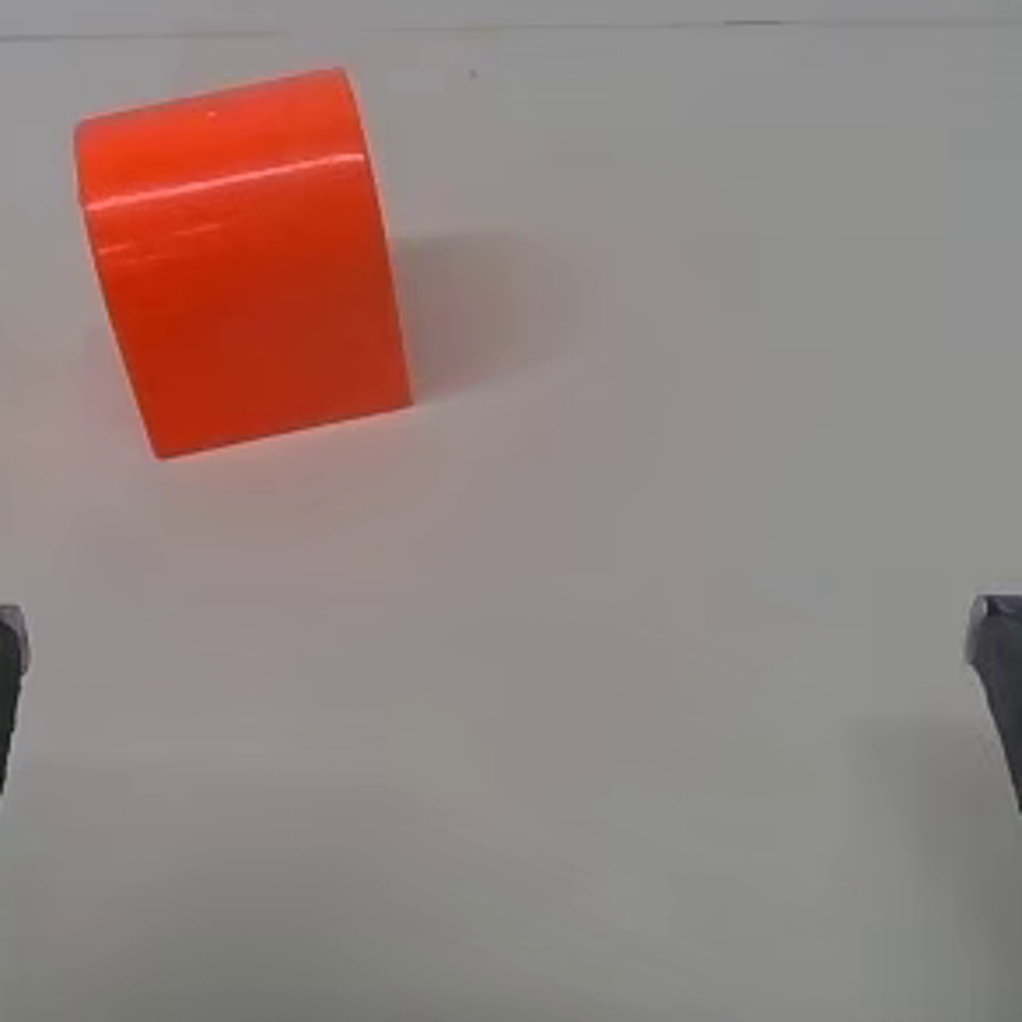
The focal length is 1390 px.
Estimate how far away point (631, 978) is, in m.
0.11
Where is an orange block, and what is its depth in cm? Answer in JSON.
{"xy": [243, 257], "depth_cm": 15.5}
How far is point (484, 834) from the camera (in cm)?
11.7
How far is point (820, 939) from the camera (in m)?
0.10
